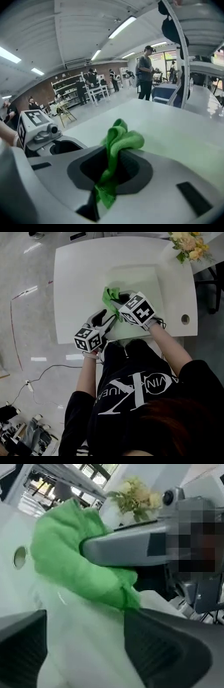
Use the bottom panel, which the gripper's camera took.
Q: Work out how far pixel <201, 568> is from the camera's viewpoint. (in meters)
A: It's 0.130 m away.
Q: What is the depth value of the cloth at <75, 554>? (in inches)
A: The depth is 5.1 in.
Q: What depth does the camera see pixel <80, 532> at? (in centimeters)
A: 13.3 cm or so.
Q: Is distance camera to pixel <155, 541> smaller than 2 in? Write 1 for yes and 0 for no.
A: 0
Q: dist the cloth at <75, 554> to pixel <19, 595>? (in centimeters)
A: That's roughly 9.1 cm.
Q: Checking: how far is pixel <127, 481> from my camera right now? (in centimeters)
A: Looks like 45.0 cm.
